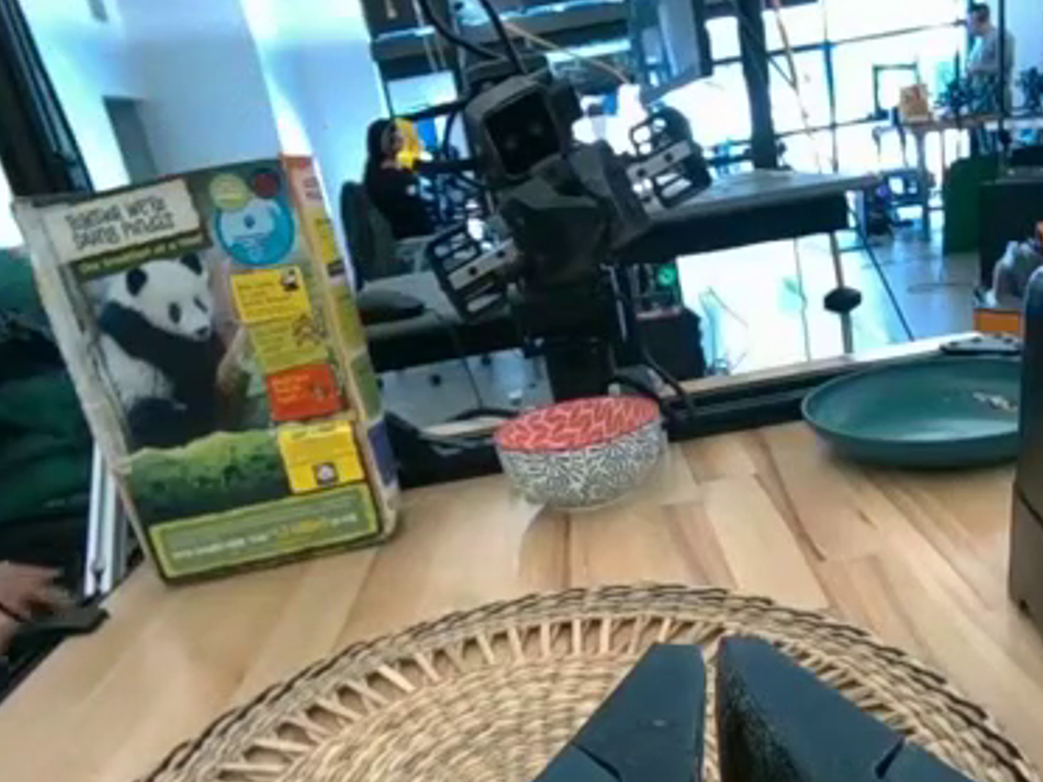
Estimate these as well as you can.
Grasp planning: width of the small cereal bowl located at [584, 444], in centimetres? Number only. 11.8
Camera-to-small cereal bowl located at [584, 444] range, in centimetres? Number only. 63.5
